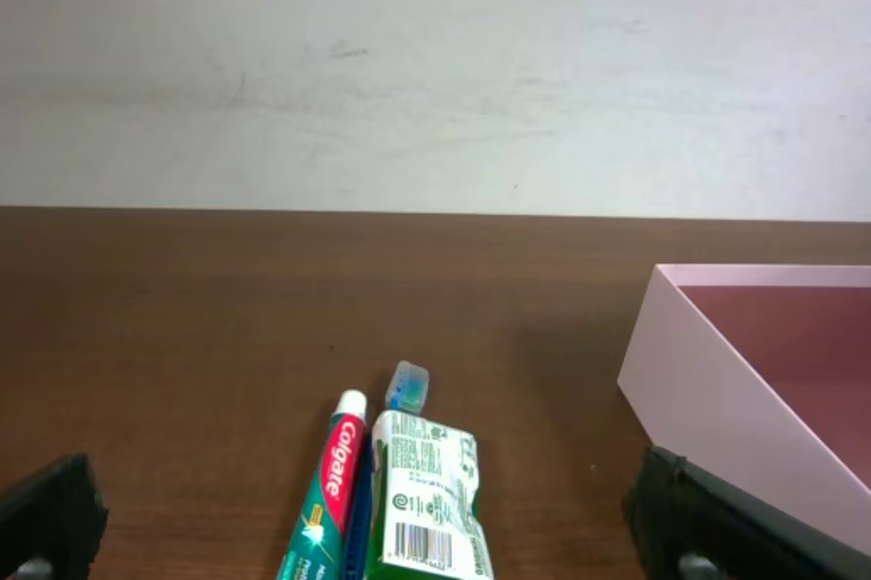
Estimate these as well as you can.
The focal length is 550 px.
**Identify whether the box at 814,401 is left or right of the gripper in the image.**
Hmm, right.

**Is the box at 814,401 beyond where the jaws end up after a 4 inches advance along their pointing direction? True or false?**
true

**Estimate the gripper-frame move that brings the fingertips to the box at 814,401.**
It's 11.5 inches right, 6.1 inches down and 8.6 inches forward in the gripper's frame.

